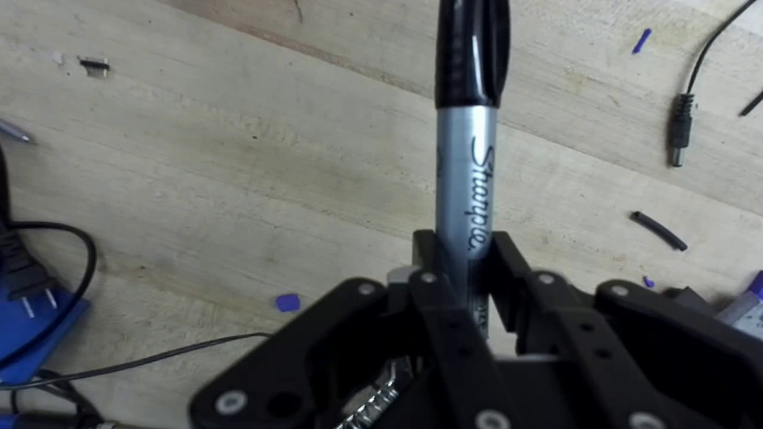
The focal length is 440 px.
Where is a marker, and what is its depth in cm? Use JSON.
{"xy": [473, 25], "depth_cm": 13.6}
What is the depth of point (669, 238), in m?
0.28
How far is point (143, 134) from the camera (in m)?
0.27
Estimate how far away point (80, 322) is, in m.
0.32
